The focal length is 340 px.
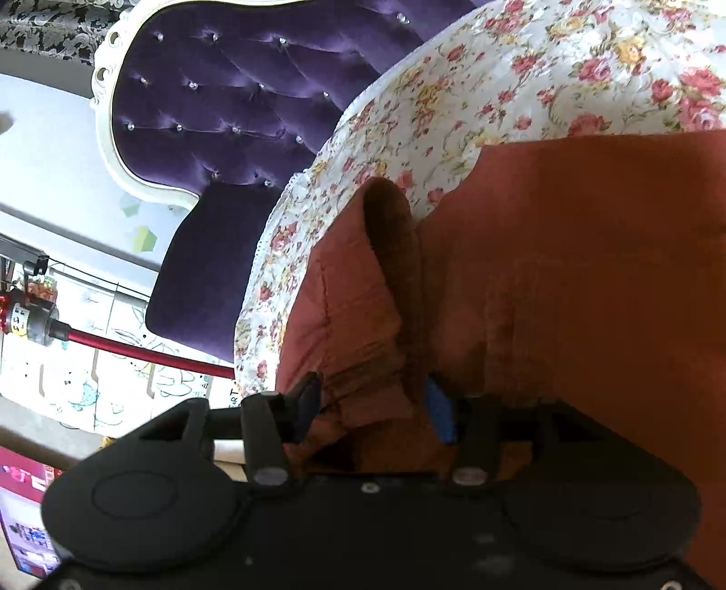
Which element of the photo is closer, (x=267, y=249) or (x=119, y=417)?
(x=267, y=249)

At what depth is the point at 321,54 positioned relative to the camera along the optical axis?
41.3 centimetres

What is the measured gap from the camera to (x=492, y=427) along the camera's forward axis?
7.4 centimetres

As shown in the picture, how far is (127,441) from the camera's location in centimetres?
5.6

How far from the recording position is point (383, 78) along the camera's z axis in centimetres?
40.0

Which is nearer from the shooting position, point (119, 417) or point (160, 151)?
point (160, 151)

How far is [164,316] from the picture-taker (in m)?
0.574

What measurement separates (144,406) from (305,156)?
111.2 cm

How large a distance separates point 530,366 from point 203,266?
616 mm

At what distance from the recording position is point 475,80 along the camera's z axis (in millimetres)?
236

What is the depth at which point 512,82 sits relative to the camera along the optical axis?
0.653ft

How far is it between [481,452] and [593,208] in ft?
0.344

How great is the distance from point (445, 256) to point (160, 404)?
1.309m

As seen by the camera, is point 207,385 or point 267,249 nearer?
point 267,249

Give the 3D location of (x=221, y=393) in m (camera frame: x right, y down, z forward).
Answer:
(-0.579, 0.361, 1.153)

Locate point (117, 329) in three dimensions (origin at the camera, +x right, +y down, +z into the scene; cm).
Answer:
(-92.1, 11.4, 95.2)

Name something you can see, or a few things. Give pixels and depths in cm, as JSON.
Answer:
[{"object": "red vacuum tube", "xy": [136, 350], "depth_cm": 74.5}, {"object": "pants", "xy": [567, 272], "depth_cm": 11.4}]

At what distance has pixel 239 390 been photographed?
0.428 metres
